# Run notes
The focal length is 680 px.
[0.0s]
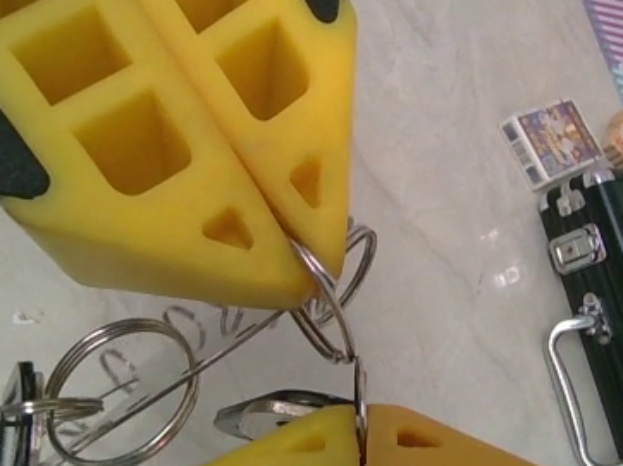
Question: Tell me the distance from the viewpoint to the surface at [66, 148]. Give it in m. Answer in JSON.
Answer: {"value_m": 0.079}

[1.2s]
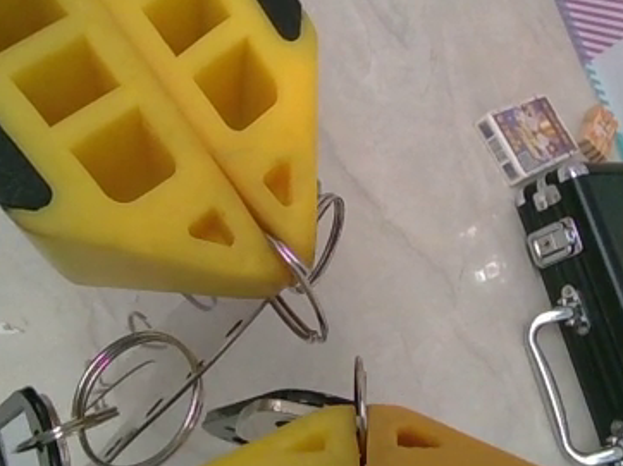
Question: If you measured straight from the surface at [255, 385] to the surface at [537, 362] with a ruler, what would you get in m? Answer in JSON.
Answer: {"value_m": 0.209}

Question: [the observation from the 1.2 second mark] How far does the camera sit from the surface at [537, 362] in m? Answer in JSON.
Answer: {"value_m": 0.460}

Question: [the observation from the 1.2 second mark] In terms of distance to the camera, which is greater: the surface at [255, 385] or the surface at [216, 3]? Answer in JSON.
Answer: {"value": "surface at [255, 385]"}

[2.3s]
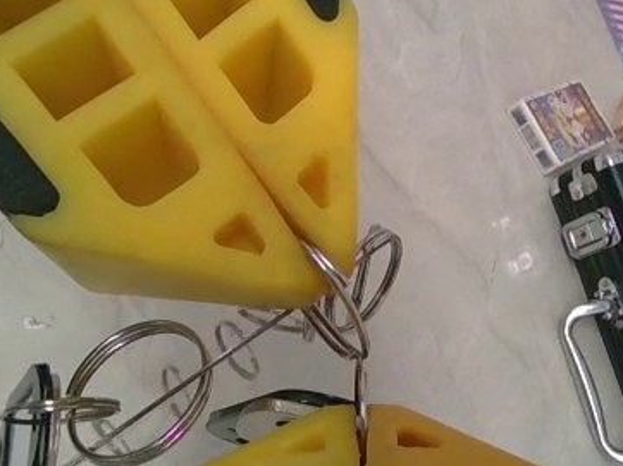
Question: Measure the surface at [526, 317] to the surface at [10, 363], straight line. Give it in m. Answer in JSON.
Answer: {"value_m": 0.309}

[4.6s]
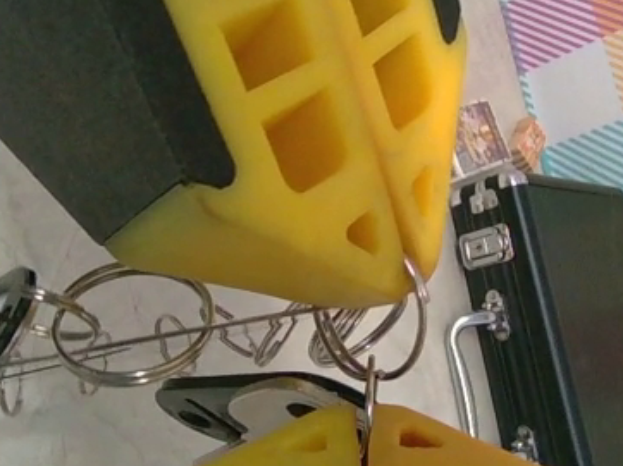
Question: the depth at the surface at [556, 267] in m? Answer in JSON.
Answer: {"value_m": 0.476}

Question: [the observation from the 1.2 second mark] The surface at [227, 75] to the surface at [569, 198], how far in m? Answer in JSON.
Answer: {"value_m": 0.417}

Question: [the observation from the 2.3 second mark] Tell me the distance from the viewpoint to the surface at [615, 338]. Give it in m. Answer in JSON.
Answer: {"value_m": 0.454}

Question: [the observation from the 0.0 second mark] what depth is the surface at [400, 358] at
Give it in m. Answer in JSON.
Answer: {"value_m": 0.401}

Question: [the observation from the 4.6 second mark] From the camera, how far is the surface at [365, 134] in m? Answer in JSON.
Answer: {"value_m": 0.083}

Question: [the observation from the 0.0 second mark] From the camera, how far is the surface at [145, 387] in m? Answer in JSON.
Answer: {"value_m": 0.322}

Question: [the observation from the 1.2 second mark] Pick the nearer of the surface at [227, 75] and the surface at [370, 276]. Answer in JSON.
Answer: {"value": "surface at [227, 75]"}

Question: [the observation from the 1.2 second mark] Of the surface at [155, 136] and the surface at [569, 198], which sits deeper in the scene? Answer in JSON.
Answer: {"value": "surface at [569, 198]"}

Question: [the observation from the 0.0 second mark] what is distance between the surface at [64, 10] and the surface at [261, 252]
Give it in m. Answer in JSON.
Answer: {"value_m": 0.037}

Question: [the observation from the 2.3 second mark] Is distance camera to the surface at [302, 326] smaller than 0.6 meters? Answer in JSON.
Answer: {"value": true}

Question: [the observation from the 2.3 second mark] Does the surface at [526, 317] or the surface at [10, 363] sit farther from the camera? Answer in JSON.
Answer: {"value": "surface at [526, 317]"}

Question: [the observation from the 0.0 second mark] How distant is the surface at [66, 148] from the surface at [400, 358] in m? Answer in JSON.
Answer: {"value_m": 0.342}

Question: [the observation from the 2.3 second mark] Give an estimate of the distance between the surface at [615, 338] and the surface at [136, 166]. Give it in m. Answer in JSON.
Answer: {"value_m": 0.439}

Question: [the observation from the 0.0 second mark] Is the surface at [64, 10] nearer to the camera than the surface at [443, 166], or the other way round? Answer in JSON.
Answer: {"value": "surface at [64, 10]"}

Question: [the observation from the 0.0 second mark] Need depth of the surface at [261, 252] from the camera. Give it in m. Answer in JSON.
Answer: {"value_m": 0.087}

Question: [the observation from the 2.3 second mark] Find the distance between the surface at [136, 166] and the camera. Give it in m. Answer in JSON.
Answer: {"value_m": 0.090}

